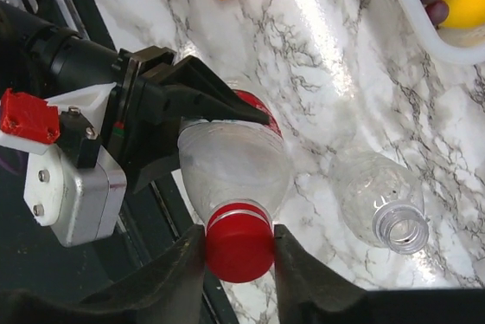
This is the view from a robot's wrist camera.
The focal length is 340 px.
**For the next grasp on the white fruit basket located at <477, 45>, shift left or shift right? Tell me briefly.**
Right for the white fruit basket.

**How far away does the red cap located at <239, 236> sit from the point where this was shot? Tell me briefly.**
Somewhere near 14.1 cm.

**The white fruit basket: still ahead of the fingertips after they advance 40 cm in the direction they face? Yes or no?**
no

